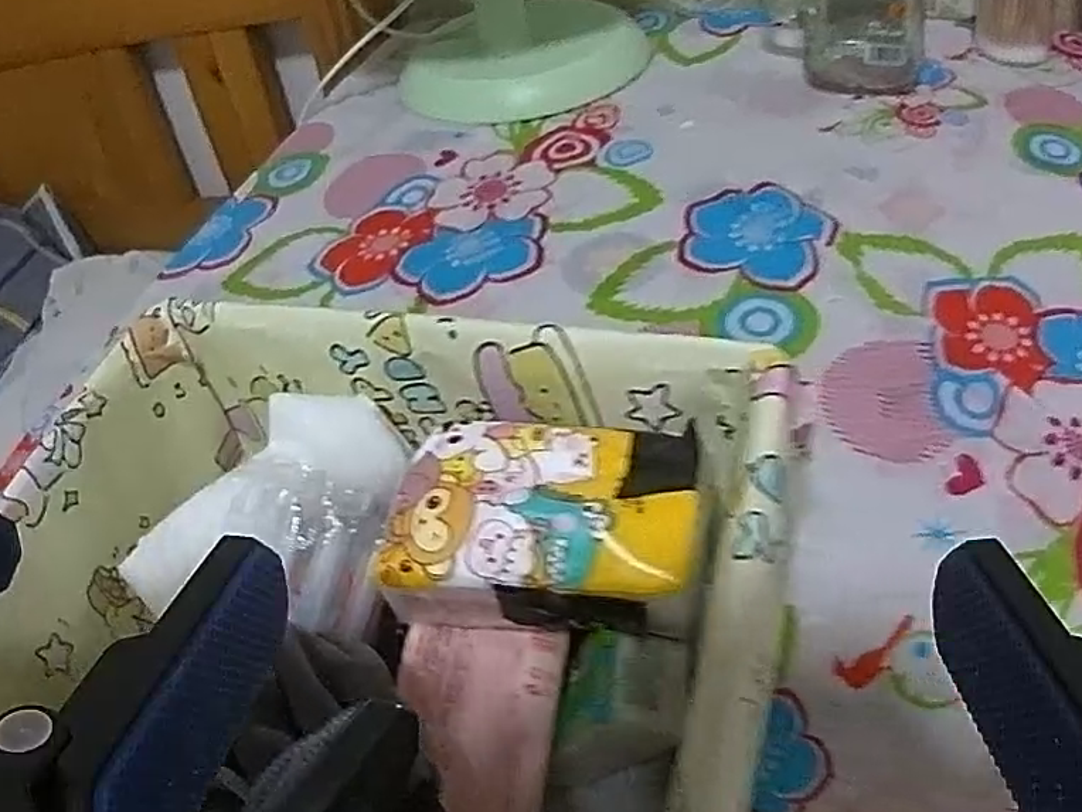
Operator: If this picture were projected onto a screen, which side would the fabric basket located at <744, 615> be on for the audience in front: right or left?
Robot: right
Operator: To slide the wooden headboard located at <92, 77> away from the centre of the photo, which side of it should you push on, right or left?
Robot: right
